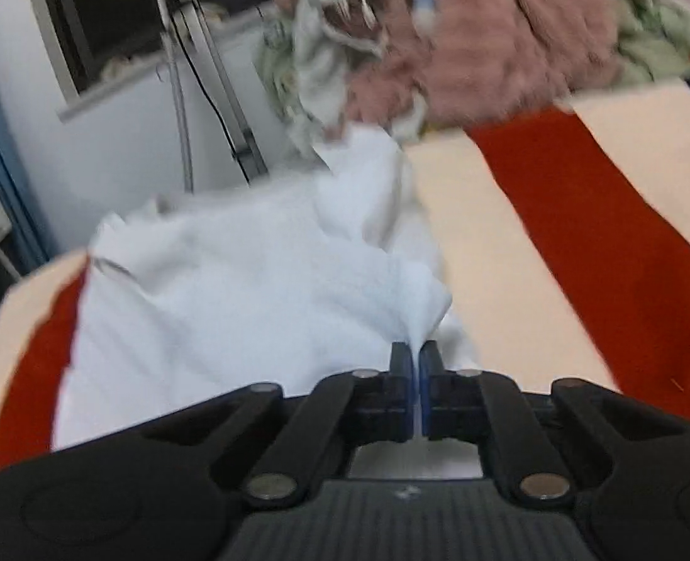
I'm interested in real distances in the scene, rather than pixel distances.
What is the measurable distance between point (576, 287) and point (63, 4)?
5.912 ft

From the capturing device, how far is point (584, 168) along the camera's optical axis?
0.29 meters

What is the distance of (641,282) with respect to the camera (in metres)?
0.20

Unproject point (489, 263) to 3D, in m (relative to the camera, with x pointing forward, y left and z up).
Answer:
(0.248, -0.078, 0.009)

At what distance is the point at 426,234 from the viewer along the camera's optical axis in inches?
10.71

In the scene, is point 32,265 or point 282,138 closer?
point 282,138

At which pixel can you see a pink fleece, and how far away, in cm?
(503, 40), 71.6 cm

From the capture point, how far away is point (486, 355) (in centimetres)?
20.0

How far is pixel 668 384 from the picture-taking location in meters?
0.15

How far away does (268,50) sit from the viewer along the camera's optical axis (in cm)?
109.8

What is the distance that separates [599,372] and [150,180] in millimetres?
1552

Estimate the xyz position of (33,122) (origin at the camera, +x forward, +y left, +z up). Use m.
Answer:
(1.343, 1.148, 0.525)

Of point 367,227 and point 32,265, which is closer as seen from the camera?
point 367,227

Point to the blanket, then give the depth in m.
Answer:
(623,241), 0.225 m

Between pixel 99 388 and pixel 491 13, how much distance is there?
2.684ft

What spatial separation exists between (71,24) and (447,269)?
5.586 feet

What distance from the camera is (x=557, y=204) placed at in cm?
26.8

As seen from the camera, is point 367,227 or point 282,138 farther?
point 282,138

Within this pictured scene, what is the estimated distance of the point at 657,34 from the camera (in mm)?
790
